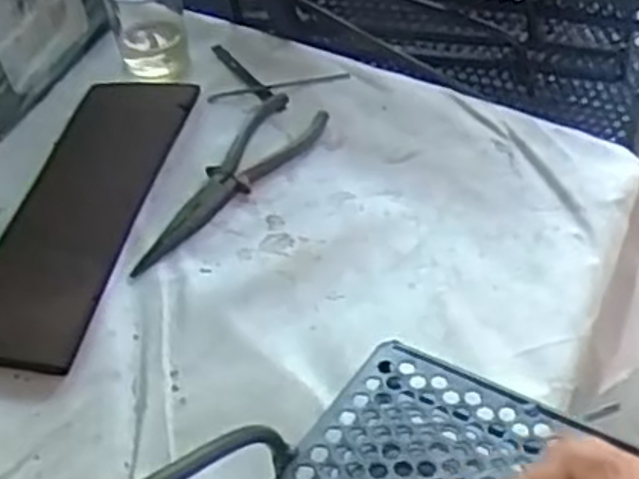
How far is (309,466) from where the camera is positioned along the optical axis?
0.406 metres

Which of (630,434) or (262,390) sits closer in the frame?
(262,390)

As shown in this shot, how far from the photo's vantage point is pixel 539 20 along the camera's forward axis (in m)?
0.760

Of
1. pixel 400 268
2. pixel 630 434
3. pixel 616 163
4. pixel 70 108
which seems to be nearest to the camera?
pixel 400 268

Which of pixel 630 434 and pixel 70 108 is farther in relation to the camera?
pixel 630 434

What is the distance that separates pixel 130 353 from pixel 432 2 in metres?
0.417

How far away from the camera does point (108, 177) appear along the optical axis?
66.4 cm

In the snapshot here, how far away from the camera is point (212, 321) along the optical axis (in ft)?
1.876

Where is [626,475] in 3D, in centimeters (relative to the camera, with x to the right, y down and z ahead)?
(9.7, 7.4, 28.8)

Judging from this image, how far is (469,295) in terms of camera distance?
22.80 inches

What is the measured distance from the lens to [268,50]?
2.477 feet

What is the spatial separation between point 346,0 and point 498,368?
0.418 m

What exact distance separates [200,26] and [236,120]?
116mm

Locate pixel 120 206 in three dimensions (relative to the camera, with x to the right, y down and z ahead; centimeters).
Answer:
(-14.0, -2.4, 65.7)

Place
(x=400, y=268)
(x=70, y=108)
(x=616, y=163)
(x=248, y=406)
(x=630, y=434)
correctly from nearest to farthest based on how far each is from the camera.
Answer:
(x=248, y=406) < (x=400, y=268) < (x=616, y=163) < (x=70, y=108) < (x=630, y=434)

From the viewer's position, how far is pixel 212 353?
55.4 cm

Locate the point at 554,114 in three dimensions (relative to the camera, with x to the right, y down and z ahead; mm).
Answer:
(227, -121, 887)

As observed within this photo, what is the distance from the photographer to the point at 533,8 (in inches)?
29.28

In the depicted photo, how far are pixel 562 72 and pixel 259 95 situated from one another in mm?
281

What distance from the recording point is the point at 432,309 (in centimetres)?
57.0

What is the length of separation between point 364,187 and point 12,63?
0.287 meters

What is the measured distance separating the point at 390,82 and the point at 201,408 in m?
0.314

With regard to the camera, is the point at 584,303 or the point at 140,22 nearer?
the point at 584,303
